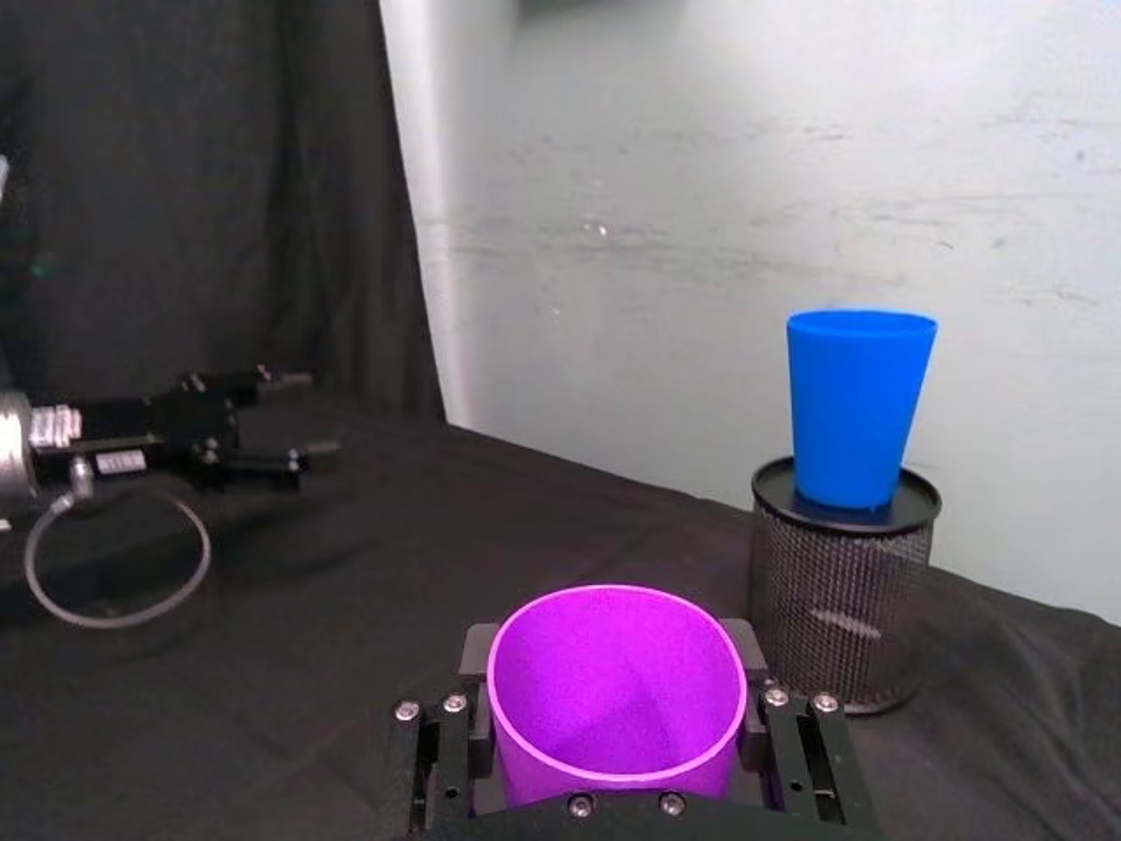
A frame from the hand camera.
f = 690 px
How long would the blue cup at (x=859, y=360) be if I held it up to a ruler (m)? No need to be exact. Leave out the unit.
0.10
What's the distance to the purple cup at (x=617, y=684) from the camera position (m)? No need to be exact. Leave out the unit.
0.17
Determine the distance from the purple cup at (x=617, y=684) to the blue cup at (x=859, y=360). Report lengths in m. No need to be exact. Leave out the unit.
0.18
